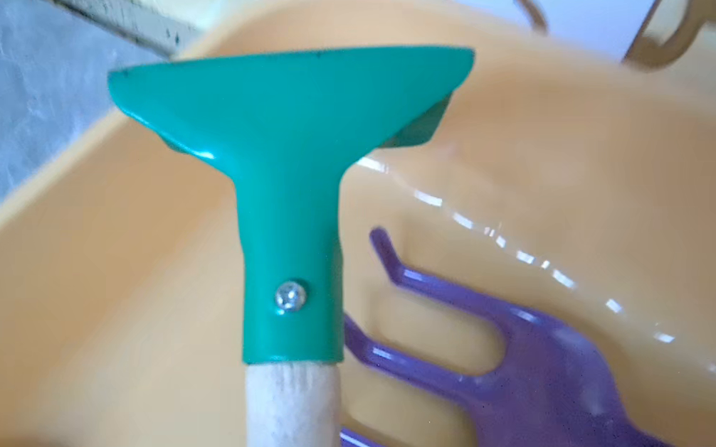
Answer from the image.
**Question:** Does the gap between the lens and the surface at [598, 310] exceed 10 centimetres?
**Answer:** Yes

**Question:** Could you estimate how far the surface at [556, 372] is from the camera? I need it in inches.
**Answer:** 6.4

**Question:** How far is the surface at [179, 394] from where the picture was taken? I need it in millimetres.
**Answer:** 162

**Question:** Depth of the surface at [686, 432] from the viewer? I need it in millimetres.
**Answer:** 157

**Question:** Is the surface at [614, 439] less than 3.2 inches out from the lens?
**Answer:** No

